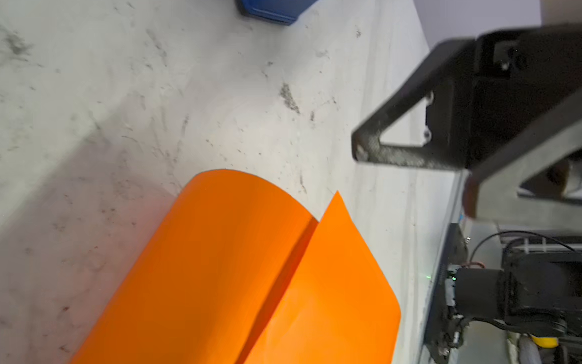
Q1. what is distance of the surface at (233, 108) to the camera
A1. About 23.2 centimeters

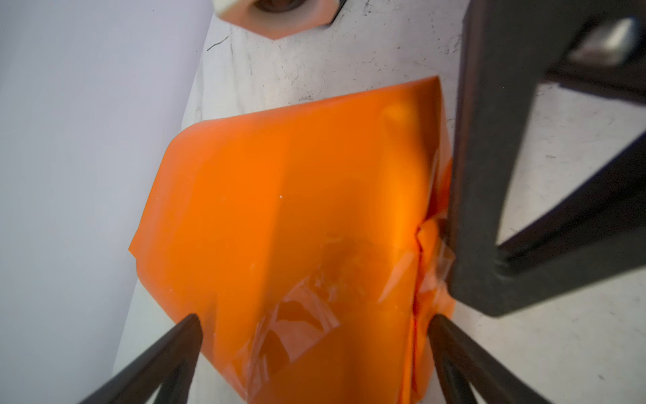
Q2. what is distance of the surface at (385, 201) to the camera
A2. About 7.9 centimeters

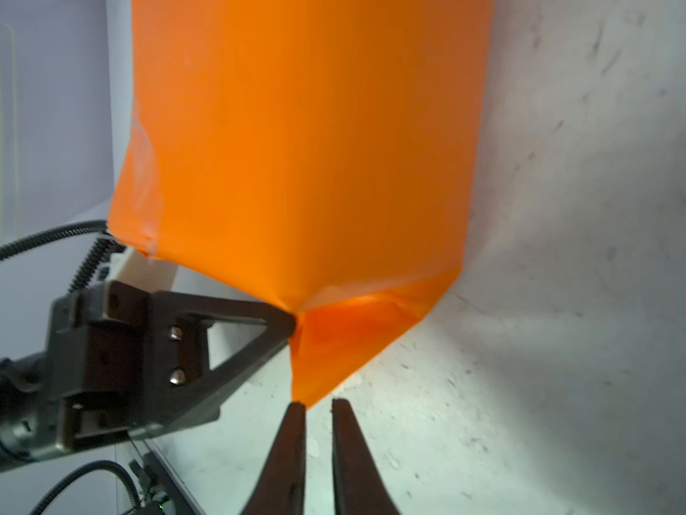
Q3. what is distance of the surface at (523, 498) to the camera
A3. About 10.7 centimeters

